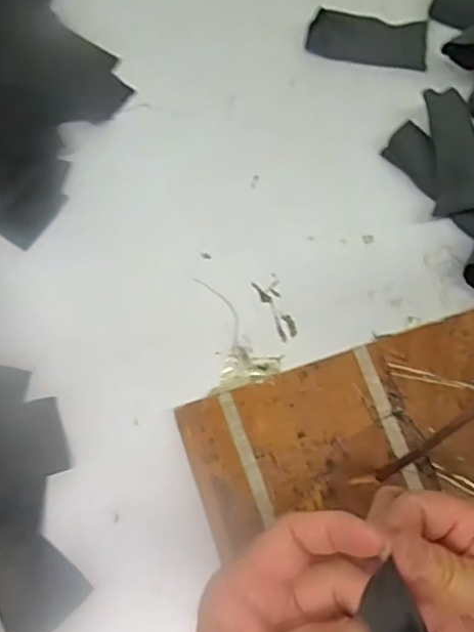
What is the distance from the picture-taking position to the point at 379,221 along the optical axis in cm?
47.2

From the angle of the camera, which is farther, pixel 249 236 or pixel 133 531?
pixel 249 236

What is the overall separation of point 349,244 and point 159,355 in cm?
17.1

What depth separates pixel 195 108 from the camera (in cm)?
52.1

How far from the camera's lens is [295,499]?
393mm

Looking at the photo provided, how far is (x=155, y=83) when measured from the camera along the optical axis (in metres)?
0.529

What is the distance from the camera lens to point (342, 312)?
0.451 metres

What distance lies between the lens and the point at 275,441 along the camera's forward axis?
40.7 cm

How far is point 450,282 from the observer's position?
45.4 cm

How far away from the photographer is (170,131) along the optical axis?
512 mm

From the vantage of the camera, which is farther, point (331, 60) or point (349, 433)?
point (331, 60)

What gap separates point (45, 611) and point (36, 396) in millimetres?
141

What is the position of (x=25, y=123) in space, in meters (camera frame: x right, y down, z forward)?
(-0.166, -0.151, 0.488)

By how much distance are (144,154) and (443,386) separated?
300mm

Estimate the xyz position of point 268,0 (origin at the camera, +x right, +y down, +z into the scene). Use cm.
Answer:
(3.0, -28.9, 56.4)

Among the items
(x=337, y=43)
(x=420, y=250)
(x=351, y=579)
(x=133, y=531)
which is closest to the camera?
(x=351, y=579)

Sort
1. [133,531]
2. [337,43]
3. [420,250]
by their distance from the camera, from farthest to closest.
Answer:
[337,43]
[420,250]
[133,531]

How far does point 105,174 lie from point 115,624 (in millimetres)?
333

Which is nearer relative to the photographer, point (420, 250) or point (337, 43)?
point (420, 250)

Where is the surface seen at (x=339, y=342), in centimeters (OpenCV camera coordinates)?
(7.6, 2.0, 44.1)

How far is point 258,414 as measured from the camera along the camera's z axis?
41.4cm

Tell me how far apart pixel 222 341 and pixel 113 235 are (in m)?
0.126

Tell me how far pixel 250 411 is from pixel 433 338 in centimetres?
14.1
